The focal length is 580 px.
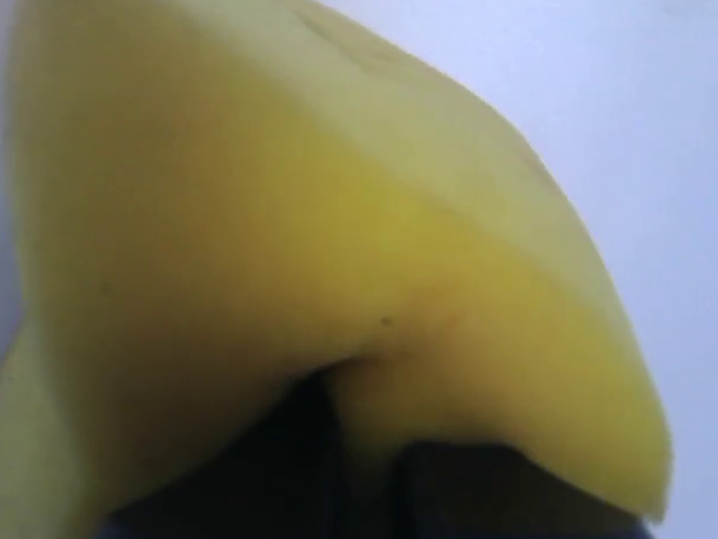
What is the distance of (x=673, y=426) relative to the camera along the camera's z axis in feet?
0.585

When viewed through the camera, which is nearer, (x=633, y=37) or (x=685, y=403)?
(x=633, y=37)

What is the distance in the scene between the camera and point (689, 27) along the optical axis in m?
0.128

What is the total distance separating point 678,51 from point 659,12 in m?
0.010

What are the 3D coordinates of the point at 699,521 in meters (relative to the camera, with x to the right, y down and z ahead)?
(0.113, 0.084, 0.198)

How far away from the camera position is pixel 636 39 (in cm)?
12.8

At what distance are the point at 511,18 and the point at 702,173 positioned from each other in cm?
6.3

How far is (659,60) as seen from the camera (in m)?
0.130

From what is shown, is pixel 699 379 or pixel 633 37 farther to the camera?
pixel 699 379

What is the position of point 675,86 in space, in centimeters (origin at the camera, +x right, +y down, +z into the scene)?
(7.2, -4.2, 13.3)

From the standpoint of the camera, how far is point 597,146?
0.138 m

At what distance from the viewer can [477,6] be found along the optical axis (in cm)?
12.2

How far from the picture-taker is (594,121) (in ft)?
0.443

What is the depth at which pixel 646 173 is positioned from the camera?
0.465 ft

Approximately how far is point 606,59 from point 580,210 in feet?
0.116
